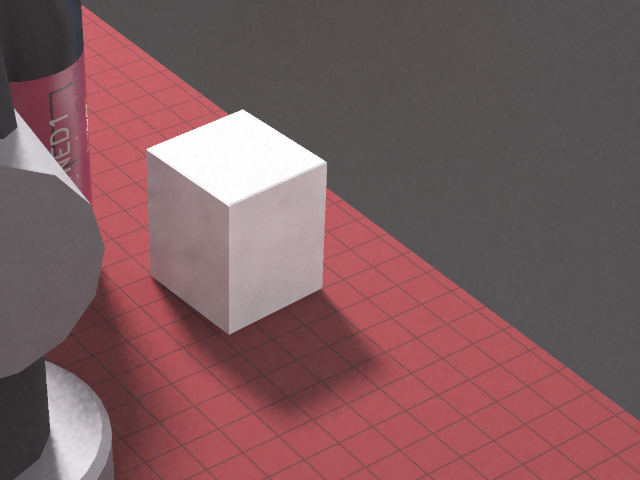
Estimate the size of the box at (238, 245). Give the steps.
Actual size: about 11.0 cm
Opposite edges: (235, 113), (241, 328)
Size in pixels = sqrt((241 - 235)^2 + (328 - 113)^2) = 215 px
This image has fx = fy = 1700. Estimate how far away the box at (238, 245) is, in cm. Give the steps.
Distance = focal length * actual size / size in pixels = 1700 * 11.0 / 215 = 87.0 cm
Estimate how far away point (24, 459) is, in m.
0.707
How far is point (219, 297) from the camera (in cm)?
83.9
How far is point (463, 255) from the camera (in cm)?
253.9
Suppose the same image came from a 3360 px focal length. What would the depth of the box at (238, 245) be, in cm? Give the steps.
Distance = focal length * actual size / size in pixels = 3360 * 11.0 / 215 = 171.9 cm
